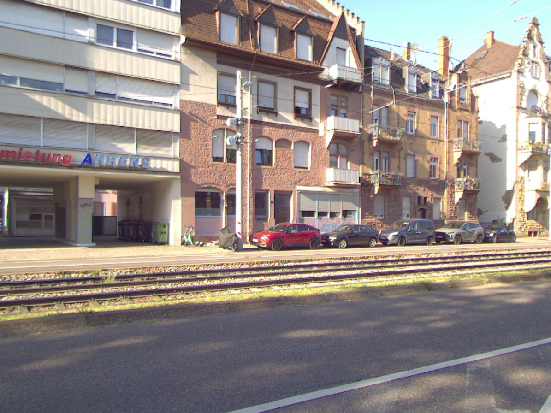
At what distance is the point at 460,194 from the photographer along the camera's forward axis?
41839mm

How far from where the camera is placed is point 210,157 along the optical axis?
92.6 feet

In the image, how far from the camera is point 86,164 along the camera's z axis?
24280 mm

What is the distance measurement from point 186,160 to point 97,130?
5.31 metres

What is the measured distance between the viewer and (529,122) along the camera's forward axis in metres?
47.3

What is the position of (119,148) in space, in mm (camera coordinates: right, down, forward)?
(-8798, -3129, 25341)

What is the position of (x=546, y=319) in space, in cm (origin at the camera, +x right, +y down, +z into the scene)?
(410, 165, 696)

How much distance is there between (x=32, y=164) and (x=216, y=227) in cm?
1100

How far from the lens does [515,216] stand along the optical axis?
46.5 metres

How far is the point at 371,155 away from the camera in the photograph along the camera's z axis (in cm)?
3916

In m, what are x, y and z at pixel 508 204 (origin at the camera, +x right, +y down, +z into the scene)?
(23.45, -0.11, 46.39)

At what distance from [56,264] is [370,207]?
25547mm

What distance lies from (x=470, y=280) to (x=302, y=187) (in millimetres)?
21753

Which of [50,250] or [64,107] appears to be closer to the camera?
[50,250]

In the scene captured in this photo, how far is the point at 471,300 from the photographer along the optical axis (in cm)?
845

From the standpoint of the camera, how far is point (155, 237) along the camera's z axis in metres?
27.0

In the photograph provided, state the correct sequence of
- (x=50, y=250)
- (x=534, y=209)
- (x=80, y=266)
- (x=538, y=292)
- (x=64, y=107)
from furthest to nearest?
1. (x=534, y=209)
2. (x=64, y=107)
3. (x=50, y=250)
4. (x=80, y=266)
5. (x=538, y=292)

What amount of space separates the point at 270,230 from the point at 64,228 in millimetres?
14946

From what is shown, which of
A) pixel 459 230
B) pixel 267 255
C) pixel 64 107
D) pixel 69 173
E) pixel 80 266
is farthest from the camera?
pixel 459 230

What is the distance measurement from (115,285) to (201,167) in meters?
17.0

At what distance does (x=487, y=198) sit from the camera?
4832cm

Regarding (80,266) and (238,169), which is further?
(238,169)

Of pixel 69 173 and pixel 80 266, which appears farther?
pixel 69 173
